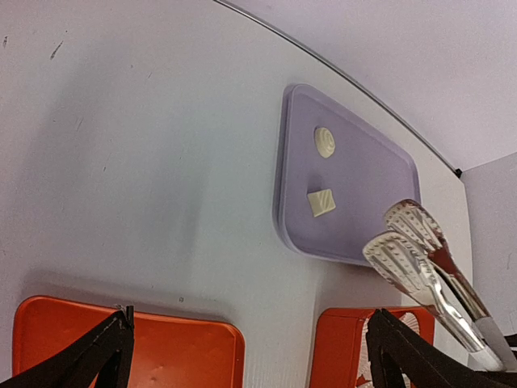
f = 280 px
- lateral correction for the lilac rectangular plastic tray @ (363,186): right
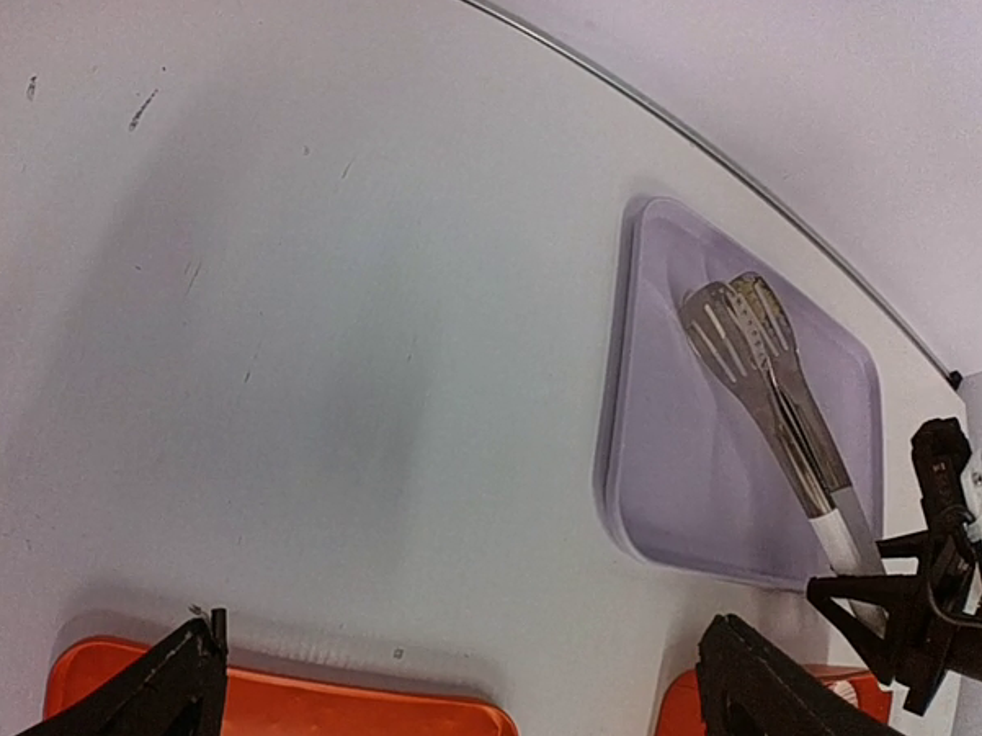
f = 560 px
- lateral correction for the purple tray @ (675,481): right
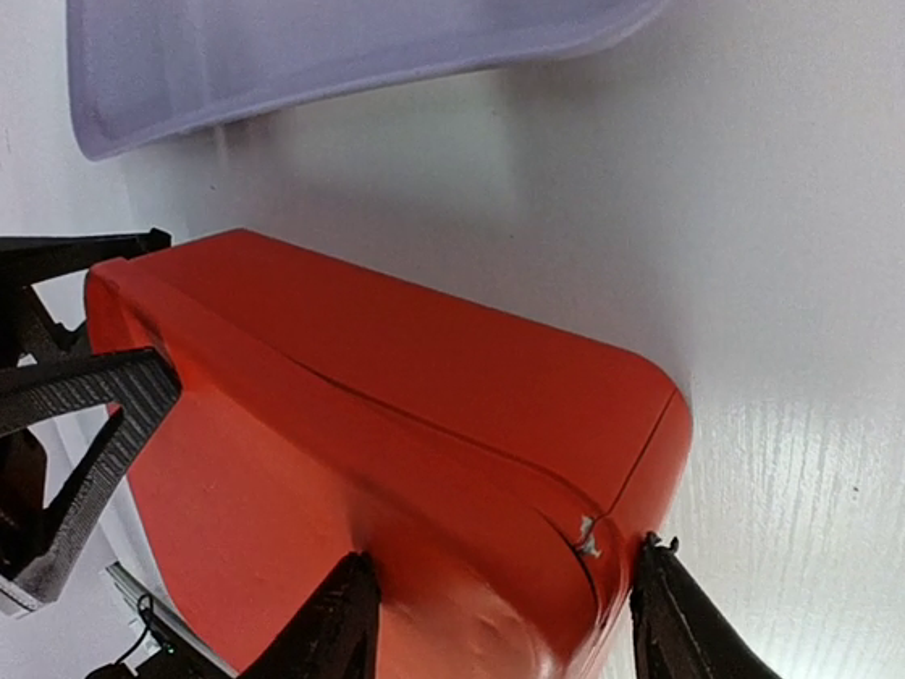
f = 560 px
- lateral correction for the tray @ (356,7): left
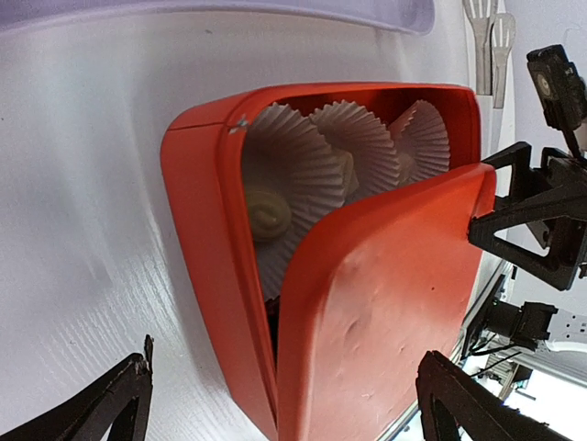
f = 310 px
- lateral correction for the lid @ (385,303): right
